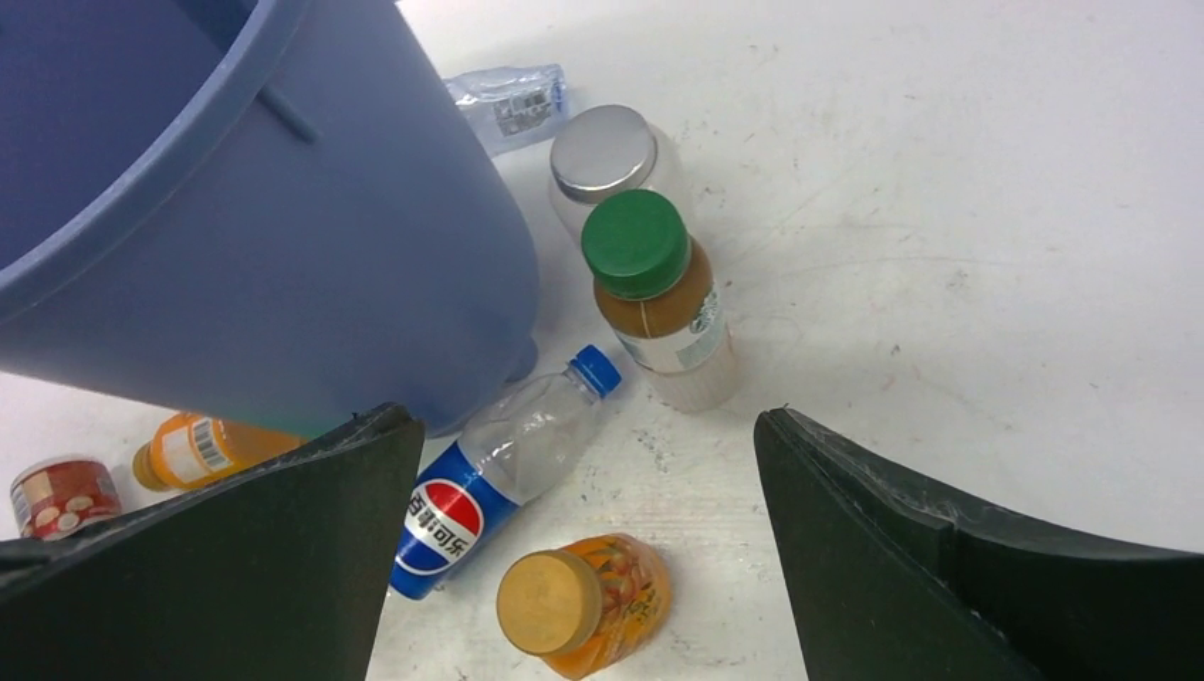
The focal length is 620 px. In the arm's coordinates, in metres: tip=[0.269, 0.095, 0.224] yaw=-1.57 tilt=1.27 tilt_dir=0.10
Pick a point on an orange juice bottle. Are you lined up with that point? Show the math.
Orange juice bottle: pixel (582, 592)
Spot straight below the gripper: (711, 514)
Offset right in the picture ~ -0.037 m
Offset up in the picture ~ -0.040 m
Picture right, in the arm's axes = (cos(yaw), sin(yaw)) = (cos(-1.57), sin(-1.57)) = (0.001, -1.000)
Picture up, in the arm's axes = (-sin(yaw), cos(yaw)) = (1.000, 0.001)
Move = offset right * picture right + offset up * picture up = -0.037 * (0.001, -1.000) + (-0.040) * (1.000, 0.001) = (-0.040, 0.037) m
Target = tip + move = (0.269, 0.095) + (-0.040, 0.037) = (0.229, 0.132) m
Length of the move = sqrt((-0.040)**2 + 0.037**2) = 0.054 m
Lined up (within 0.02 m)? 0.054 >= 0.02, so no
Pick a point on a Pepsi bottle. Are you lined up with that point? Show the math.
Pepsi bottle: pixel (516, 453)
Spot straight below the gripper: (711, 514)
Offset right in the picture ~ -0.101 m
Offset up in the picture ~ 0.033 m
Picture right, in the arm's axes = (cos(yaw), sin(yaw)) = (cos(-1.57), sin(-1.57)) = (0.001, -1.000)
Picture up, in the arm's axes = (-sin(yaw), cos(yaw)) = (1.000, 0.001)
Move = offset right * picture right + offset up * picture up = -0.101 * (0.001, -1.000) + 0.033 * (1.000, 0.001) = (0.033, 0.101) m
Target = tip + move = (0.269, 0.095) + (0.033, 0.101) = (0.302, 0.196) m
Length of the move = sqrt(0.033**2 + 0.101**2) = 0.106 m
Lined up (within 0.02 m)? 0.106 >= 0.02, so no
